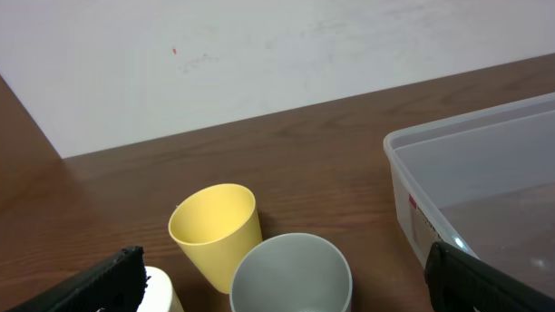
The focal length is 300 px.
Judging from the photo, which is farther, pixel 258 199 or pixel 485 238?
pixel 258 199

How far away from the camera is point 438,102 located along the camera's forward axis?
0.502m

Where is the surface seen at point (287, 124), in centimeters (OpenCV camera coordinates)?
(1.8, -5.9, 55.6)

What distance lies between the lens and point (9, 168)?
570 mm

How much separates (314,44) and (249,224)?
388 millimetres

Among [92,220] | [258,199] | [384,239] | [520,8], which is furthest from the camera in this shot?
[520,8]

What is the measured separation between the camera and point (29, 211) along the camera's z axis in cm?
50.3

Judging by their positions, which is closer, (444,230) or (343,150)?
(444,230)

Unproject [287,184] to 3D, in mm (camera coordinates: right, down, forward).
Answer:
(13, 39, 405)

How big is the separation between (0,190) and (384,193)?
0.675 meters

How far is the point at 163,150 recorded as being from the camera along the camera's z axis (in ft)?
1.933

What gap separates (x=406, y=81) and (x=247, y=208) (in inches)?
17.36

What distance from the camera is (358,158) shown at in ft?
1.374

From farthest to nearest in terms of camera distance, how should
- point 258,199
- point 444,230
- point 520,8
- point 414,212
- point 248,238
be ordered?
point 520,8, point 258,199, point 248,238, point 414,212, point 444,230

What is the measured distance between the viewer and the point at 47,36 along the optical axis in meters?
0.537

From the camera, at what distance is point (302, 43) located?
530mm

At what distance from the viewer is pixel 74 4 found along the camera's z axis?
1.673 ft

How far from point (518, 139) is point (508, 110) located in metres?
0.035

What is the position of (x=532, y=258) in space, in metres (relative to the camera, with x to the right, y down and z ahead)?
(0.214, 0.086, 0.243)

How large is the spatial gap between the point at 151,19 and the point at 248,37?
0.173 m

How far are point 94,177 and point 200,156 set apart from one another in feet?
0.706

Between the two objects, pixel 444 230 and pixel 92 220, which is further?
pixel 92 220

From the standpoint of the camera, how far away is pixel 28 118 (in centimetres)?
61.6
